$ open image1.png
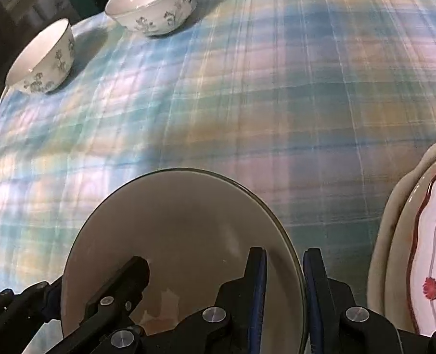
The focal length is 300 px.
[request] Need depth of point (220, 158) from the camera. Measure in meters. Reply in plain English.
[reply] Maybe 0.237 m.
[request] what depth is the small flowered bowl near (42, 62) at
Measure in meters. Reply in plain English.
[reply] Approximately 0.309 m.
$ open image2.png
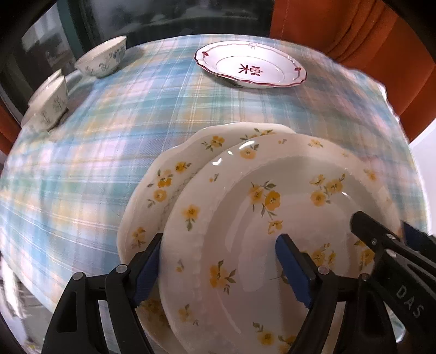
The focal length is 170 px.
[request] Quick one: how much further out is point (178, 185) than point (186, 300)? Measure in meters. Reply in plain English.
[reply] About 0.044 m further away.
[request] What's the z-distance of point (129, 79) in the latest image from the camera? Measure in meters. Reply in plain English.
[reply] 0.220 m or so.
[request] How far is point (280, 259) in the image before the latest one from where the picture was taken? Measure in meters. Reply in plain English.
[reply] Roughly 0.102 m from the viewpoint.
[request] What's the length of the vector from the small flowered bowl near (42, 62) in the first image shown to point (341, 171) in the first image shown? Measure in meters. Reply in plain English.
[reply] roughly 0.364 m
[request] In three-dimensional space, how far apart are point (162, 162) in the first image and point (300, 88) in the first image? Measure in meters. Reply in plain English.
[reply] ~0.136 m
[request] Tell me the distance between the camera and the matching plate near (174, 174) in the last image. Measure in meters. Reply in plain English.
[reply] It's 0.124 m away.
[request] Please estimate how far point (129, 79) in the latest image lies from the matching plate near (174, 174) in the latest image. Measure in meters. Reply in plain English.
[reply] Roughly 0.246 m in a straight line.
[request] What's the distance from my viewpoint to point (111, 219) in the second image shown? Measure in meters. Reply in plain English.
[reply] Close to 0.137 m.
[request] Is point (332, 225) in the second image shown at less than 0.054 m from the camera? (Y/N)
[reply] N
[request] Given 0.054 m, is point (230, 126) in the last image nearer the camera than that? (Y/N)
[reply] N
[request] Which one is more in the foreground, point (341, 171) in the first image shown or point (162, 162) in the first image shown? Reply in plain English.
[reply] Point (341, 171) in the first image shown is closer.
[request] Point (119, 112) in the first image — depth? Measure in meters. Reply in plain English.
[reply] Looks like 0.304 m.
